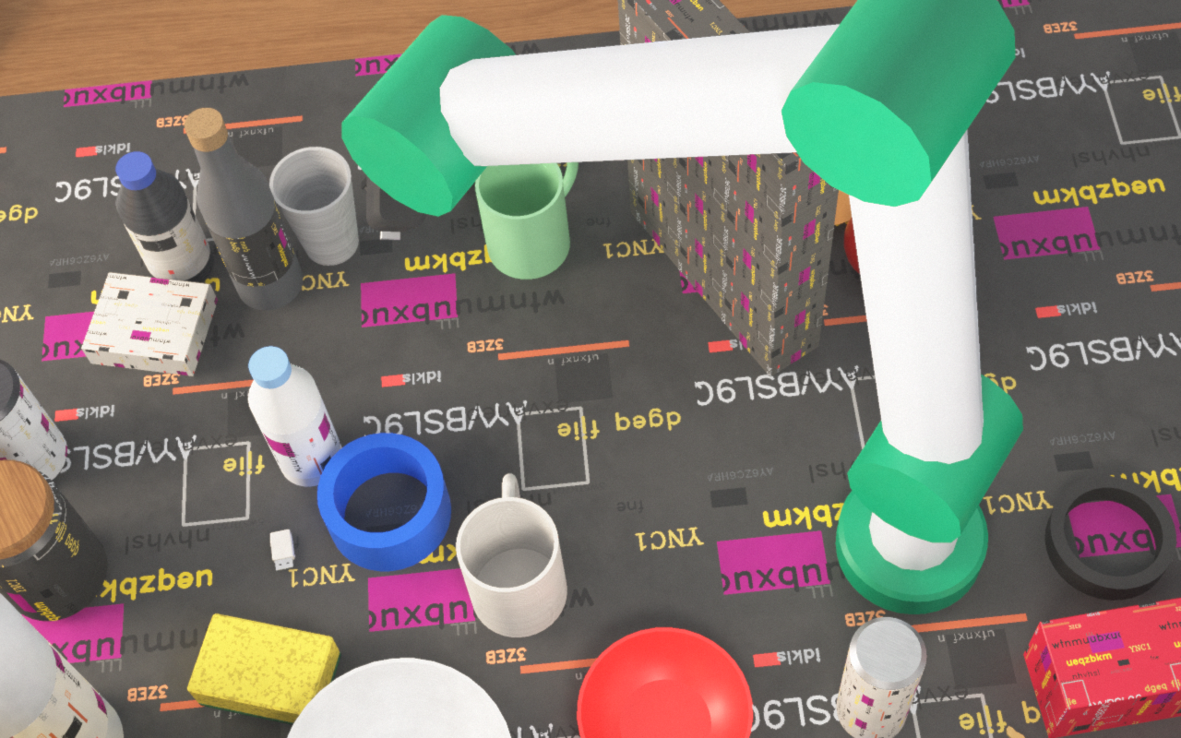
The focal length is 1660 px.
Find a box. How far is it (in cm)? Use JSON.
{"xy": [149, 324], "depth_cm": 144.1}
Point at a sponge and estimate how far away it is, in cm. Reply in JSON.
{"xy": [261, 669], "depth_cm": 127.1}
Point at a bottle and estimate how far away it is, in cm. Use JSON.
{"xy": [243, 217], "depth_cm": 135.4}
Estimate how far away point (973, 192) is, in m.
1.494
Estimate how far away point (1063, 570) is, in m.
1.301
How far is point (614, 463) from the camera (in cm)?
138.2
